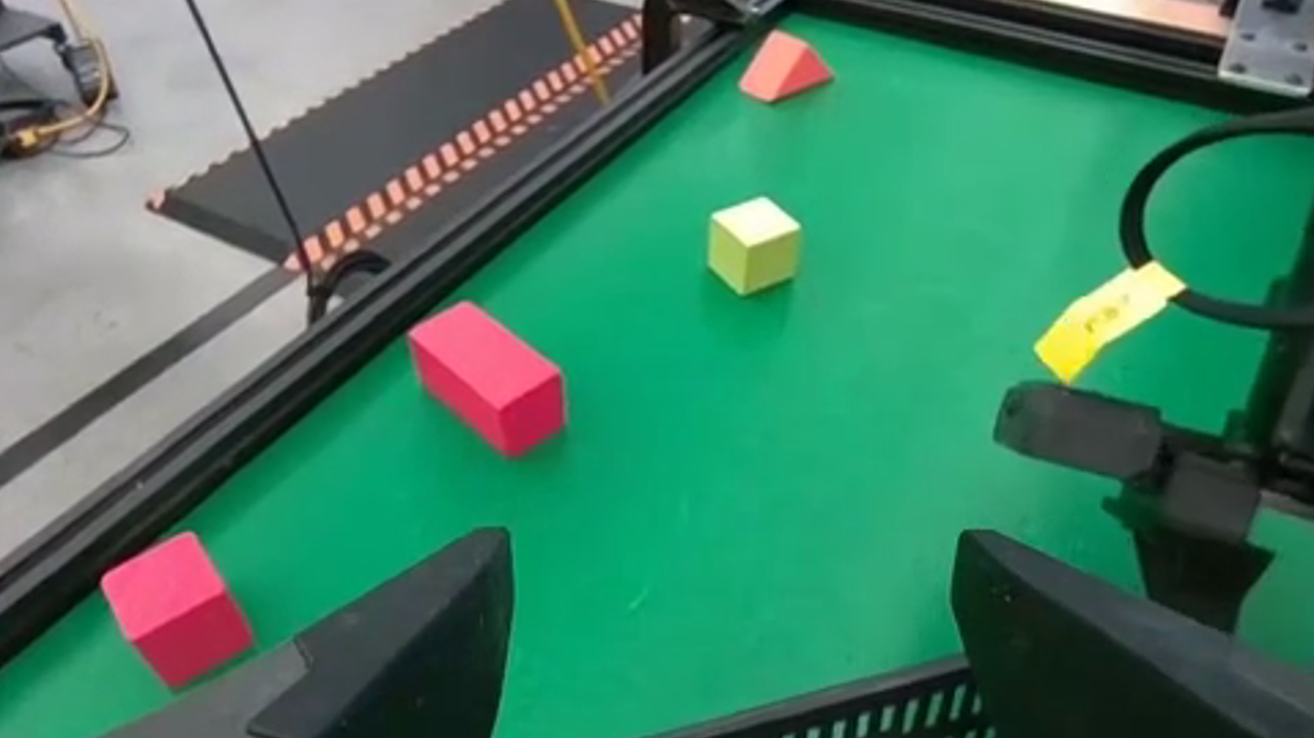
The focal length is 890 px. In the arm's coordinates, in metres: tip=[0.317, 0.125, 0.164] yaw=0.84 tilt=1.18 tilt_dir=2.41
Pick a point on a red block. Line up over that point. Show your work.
Red block: at (486, 374)
Where the gripper would land: below the image
Gap right in the image ≈ -0.075 m
Gap up in the image ≈ 0.197 m
Image right, in the arm's axes = (cos(yaw), sin(yaw)) = (cos(0.84), sin(0.84)) = (0.667, 0.745)
Image up, in the arm's axes = (-sin(yaw), cos(yaw)) = (-0.745, 0.667)
Move = gap right × image right + gap up × image up = -0.075 × (0.667, 0.745) + 0.197 × (-0.745, 0.667) = (-0.197, 0.076) m
Target = tip + move = (0.317, 0.125) + (-0.197, 0.076) = (0.120, 0.201) m
Length of the move = √((-0.197)² + 0.076²) = 0.211 m
Lined up to begin with (within 0.02 m)? 0.211 ≥ 0.02, so no
